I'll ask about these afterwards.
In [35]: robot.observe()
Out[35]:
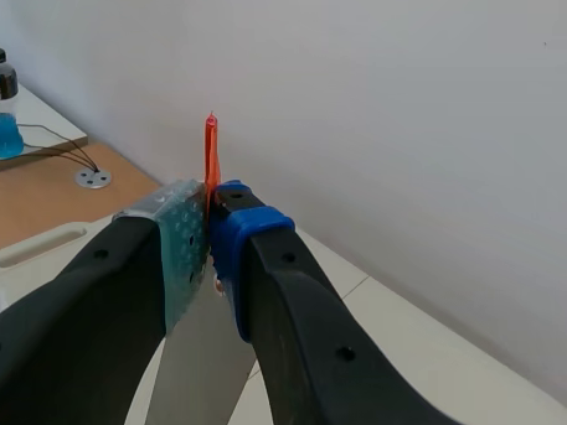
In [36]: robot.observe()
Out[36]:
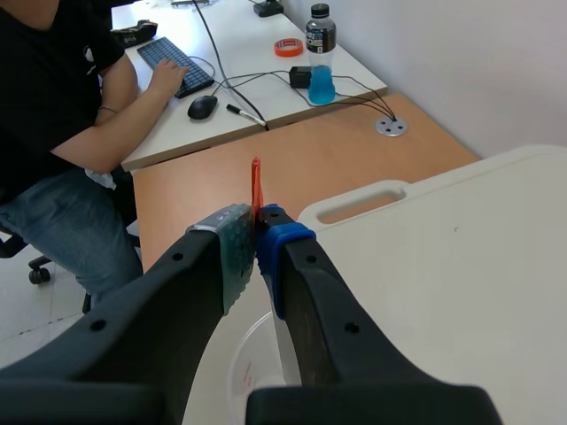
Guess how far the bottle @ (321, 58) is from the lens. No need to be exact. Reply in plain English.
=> I'd estimate 82 centimeters.
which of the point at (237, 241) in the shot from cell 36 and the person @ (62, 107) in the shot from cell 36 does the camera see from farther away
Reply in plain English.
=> The person @ (62, 107) in the shot from cell 36 sits farther back.
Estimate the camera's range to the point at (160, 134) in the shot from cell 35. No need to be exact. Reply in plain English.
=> 99 centimeters from the camera.
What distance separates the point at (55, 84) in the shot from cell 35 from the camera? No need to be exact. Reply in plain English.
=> It's roughly 116 centimeters from the lens.
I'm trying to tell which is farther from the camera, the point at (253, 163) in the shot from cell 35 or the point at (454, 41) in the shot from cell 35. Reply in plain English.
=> It would be the point at (253, 163) in the shot from cell 35.
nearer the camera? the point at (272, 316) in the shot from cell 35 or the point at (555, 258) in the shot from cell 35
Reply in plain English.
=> Should be the point at (272, 316) in the shot from cell 35.
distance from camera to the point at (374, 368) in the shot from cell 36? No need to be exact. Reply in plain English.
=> It's 6 centimeters away.
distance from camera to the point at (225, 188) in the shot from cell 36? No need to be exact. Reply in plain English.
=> 73 centimeters.
